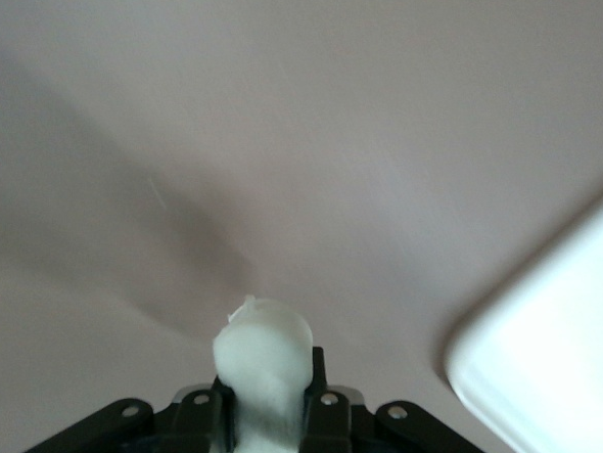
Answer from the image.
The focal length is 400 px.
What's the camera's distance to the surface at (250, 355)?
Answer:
12.5 cm
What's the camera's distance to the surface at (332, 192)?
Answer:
19.7 cm
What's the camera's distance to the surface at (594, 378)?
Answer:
26.5 cm
